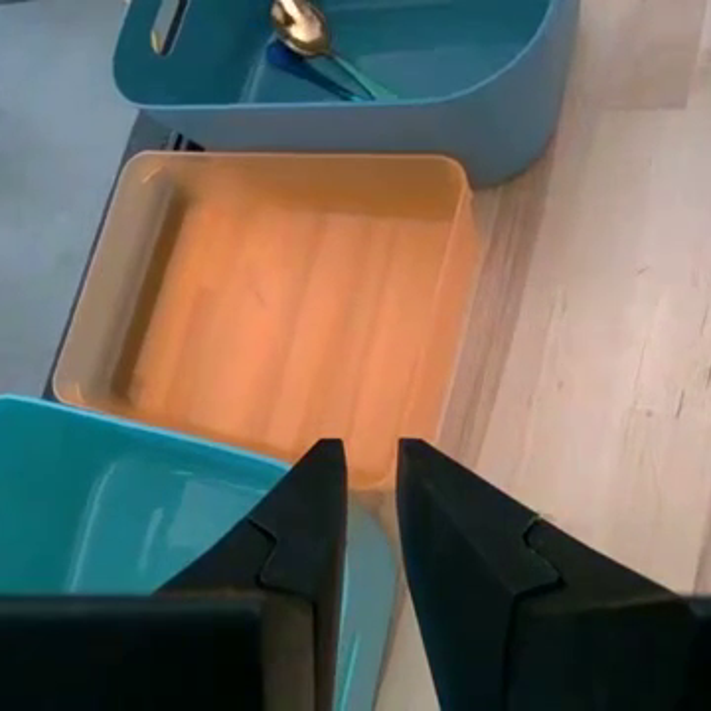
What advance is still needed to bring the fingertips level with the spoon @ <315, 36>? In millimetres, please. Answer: 429 millimetres
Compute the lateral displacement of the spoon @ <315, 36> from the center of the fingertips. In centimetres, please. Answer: Left: 1.1 centimetres
